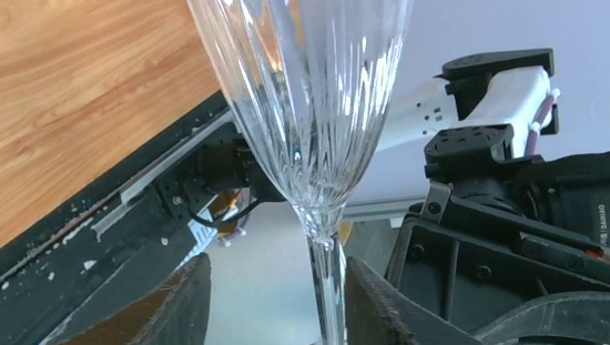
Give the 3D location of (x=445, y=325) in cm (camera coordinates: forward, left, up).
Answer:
(9.1, -2.7, -2.9)

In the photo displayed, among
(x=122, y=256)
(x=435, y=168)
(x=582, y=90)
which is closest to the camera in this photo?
(x=435, y=168)

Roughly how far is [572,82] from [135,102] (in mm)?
629

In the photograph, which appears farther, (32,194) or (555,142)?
(555,142)

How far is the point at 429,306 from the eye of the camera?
0.626 ft

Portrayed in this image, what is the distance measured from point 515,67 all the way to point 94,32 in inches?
17.83

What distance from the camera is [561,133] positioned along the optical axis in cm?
78.1

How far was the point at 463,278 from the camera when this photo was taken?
20.5 cm

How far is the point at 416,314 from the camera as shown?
0.316ft

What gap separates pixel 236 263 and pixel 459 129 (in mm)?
413

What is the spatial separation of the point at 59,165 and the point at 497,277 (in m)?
0.401

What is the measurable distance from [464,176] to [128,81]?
1.282 feet

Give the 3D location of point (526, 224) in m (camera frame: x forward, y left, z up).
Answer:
(0.222, -0.100, -0.024)

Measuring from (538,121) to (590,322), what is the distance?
1.045ft

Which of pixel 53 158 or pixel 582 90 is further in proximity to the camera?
pixel 582 90

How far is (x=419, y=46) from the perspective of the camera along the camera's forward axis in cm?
79.3

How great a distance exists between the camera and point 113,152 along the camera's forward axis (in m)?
0.511

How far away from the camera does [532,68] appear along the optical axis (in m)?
0.522

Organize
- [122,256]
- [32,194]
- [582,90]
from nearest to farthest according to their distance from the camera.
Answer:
[32,194], [122,256], [582,90]

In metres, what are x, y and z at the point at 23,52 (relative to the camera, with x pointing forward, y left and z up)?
(0.431, 0.257, 0.110)

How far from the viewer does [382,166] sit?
0.910 meters

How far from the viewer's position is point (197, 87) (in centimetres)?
66.4

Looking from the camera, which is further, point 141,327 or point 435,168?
point 435,168
